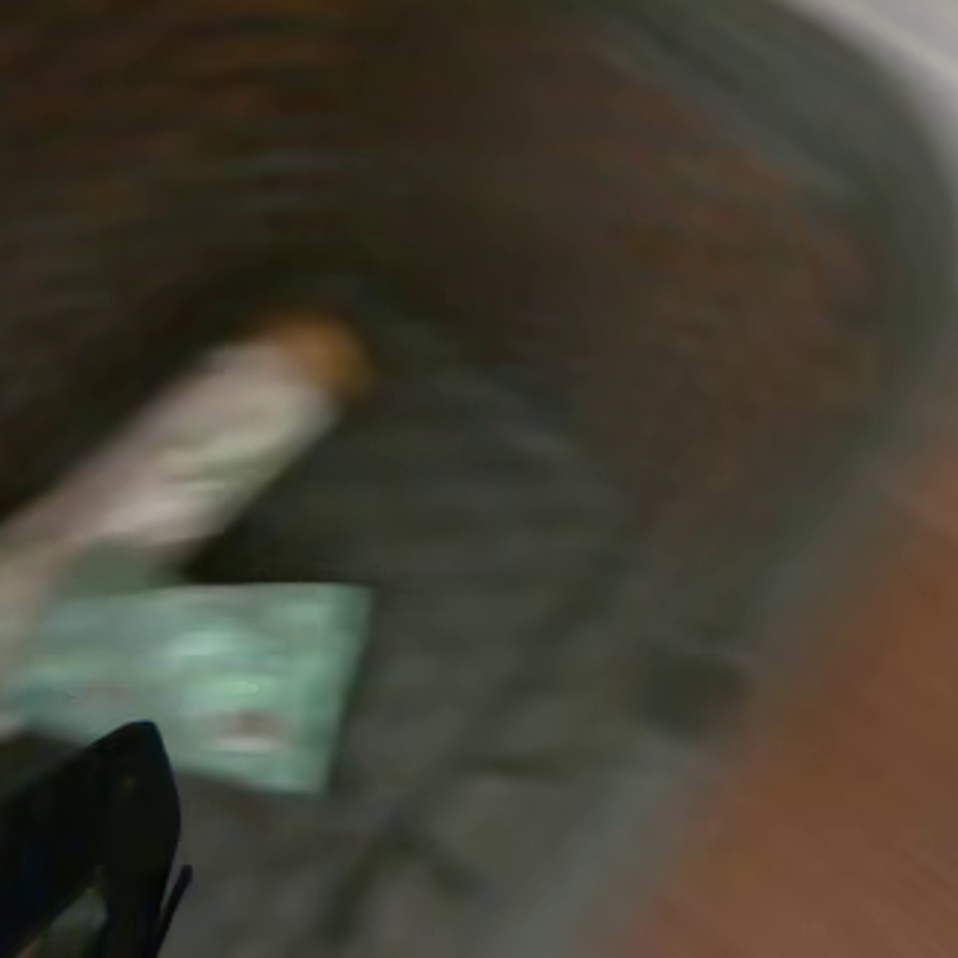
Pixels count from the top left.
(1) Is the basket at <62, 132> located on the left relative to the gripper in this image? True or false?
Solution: True.
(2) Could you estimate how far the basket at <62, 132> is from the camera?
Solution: About 31.8 cm.
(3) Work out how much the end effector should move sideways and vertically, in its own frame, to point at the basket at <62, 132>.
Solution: Left: 18.2 cm, up: 2.5 cm.
